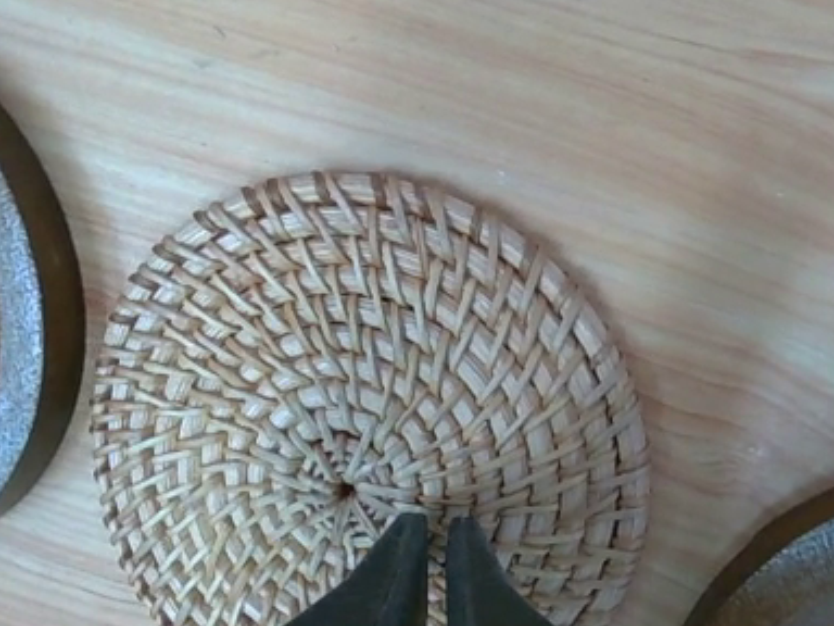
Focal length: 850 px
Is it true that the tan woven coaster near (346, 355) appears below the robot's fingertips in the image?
No.

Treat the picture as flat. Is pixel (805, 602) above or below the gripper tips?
Below.

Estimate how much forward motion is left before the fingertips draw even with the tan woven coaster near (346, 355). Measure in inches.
~0.9 in.

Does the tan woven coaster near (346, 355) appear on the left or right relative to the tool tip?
Left.

